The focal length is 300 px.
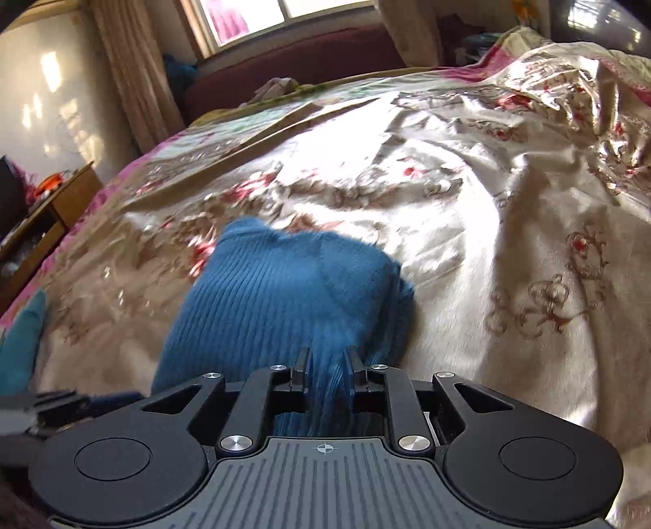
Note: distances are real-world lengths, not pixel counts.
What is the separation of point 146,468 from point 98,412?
20.2 centimetres

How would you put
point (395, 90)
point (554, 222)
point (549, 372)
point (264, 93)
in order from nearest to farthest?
point (549, 372), point (554, 222), point (395, 90), point (264, 93)

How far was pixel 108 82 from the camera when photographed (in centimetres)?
159.1

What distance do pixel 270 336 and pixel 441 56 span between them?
194.9 cm

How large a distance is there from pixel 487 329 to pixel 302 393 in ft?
0.498

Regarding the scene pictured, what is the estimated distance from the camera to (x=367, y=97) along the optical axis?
2.400ft

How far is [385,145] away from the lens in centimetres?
45.1

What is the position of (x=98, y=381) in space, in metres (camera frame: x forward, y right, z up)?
(0.267, -0.267, -0.118)

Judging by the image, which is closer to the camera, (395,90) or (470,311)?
(470,311)

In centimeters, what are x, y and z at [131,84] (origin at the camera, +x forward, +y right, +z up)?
(162.0, -151.8, 152.8)

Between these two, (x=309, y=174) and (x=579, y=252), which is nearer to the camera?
(x=579, y=252)

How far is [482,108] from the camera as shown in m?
0.471

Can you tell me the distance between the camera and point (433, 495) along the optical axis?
0.042 meters

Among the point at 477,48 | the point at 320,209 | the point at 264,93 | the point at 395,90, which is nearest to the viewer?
the point at 320,209

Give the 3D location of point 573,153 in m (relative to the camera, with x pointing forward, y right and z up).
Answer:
(0.314, 0.372, 0.192)

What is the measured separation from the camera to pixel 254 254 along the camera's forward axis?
0.285 m

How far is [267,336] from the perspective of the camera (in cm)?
19.8

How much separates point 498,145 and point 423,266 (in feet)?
0.952

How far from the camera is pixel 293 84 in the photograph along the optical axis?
1.468 meters

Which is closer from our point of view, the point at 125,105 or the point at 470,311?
the point at 470,311

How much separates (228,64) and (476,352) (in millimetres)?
2456

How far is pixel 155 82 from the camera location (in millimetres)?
1679

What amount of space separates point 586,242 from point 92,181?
1891 millimetres
